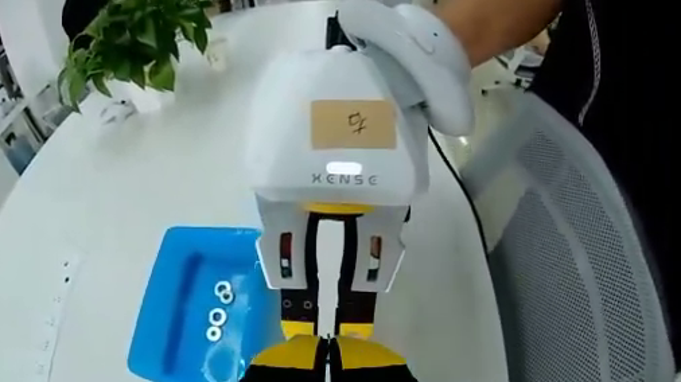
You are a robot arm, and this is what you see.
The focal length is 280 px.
which is deeper the blue container or the potted plant at (127,49) -> the potted plant
Let me know the length of the tan sticker. -> approximately 25 mm
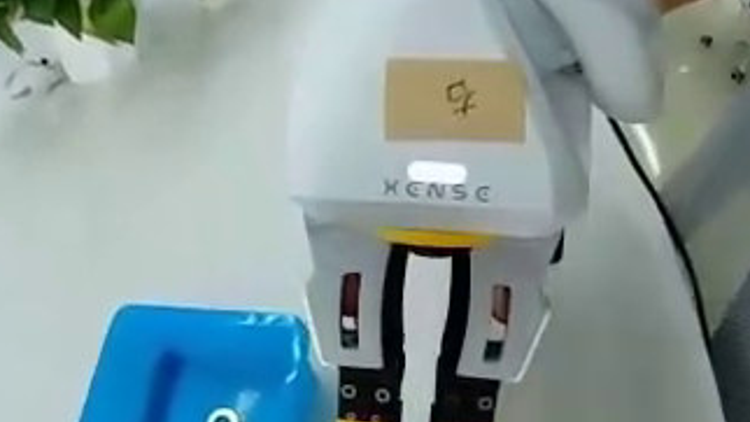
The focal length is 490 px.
Let me know the length of the tan square sticker. -> approximately 26 mm
